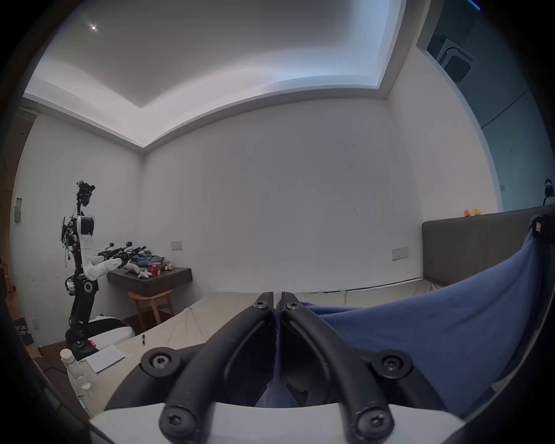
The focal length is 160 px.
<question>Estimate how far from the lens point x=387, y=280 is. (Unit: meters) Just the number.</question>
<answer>1.16</answer>
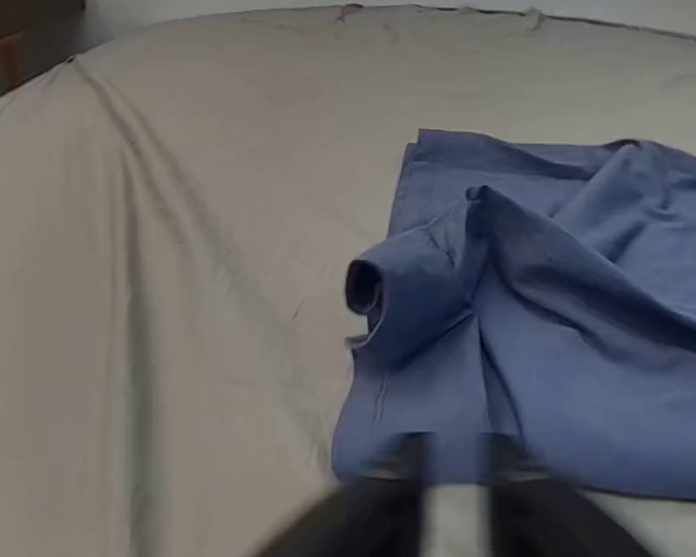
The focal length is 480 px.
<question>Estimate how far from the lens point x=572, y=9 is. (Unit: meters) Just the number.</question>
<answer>1.07</answer>
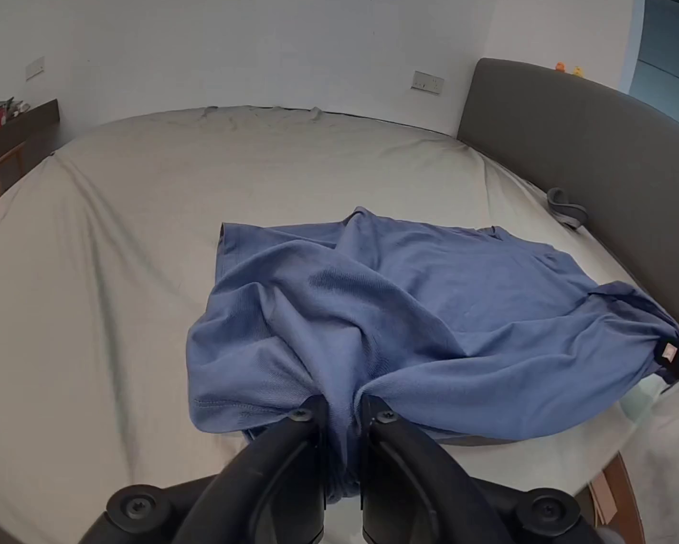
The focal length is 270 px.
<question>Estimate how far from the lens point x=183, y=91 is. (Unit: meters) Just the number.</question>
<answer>0.96</answer>
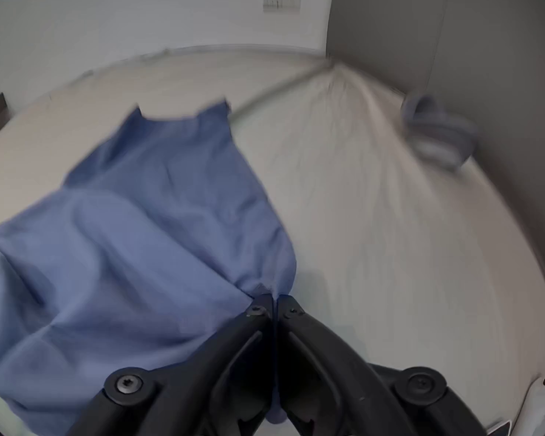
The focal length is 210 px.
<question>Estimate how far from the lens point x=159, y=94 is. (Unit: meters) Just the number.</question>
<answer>0.32</answer>
